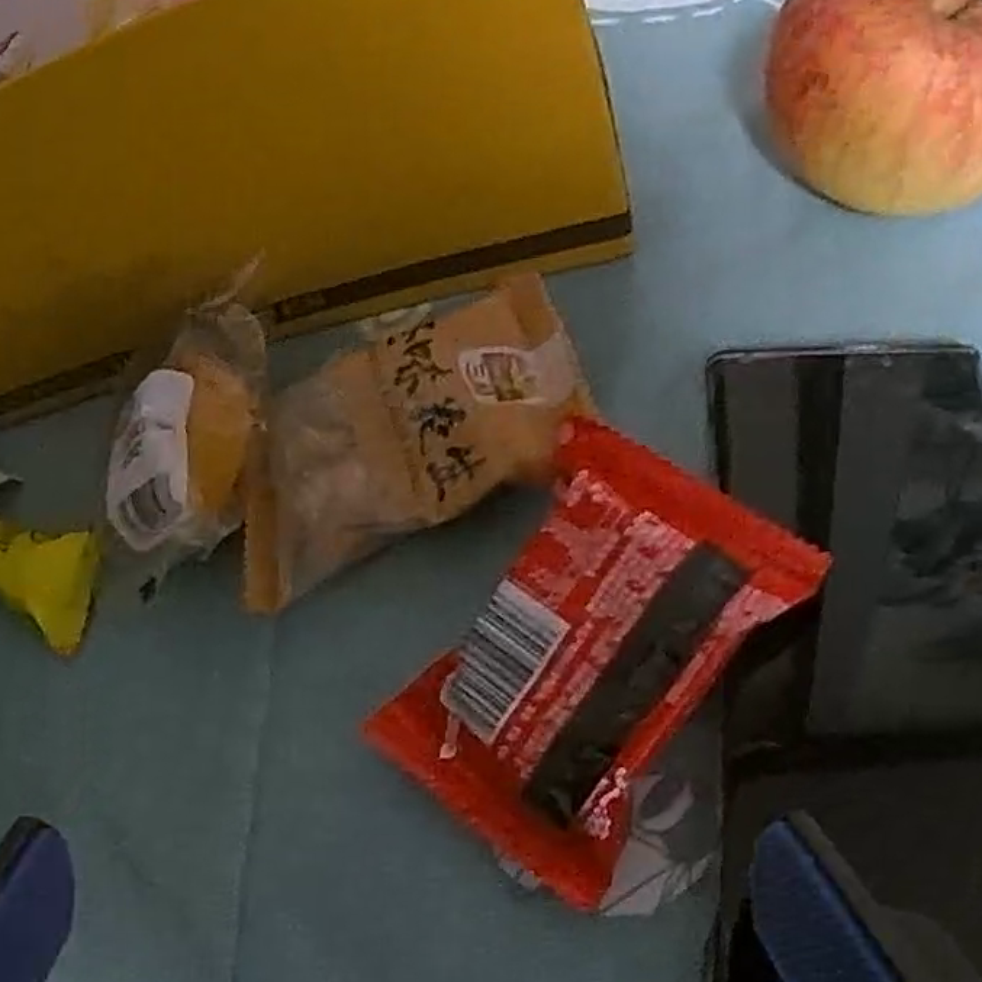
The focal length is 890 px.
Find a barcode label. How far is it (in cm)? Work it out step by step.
Location: (520, 631)
Edge pixels: (460, 721), (538, 601)
Size in pixels = sqrt((538 - 460)^2 + (721 - 601)^2) = 143 px
Actual size ≈ 3.0 cm
Depth = focal length * actual size / size in pixels = 890 * 3.0 / 143 = 18.7 cm
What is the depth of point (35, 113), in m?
0.178
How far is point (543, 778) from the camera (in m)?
0.176
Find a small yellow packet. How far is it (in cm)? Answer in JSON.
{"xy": [36, 572], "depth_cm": 23.9}
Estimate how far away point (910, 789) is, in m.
0.158
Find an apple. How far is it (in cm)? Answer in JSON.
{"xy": [900, 74], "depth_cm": 16.8}
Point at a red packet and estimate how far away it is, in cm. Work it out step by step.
Location: (617, 618)
Edge pixels: (475, 829), (706, 484)
Size in pixels = sqrt((706 - 475)^2 + (829 - 484)^2) = 415 px
Actual size ≈ 8.6 cm
Depth = focal length * actual size / size in pixels = 890 * 8.6 / 415 = 18.4 cm
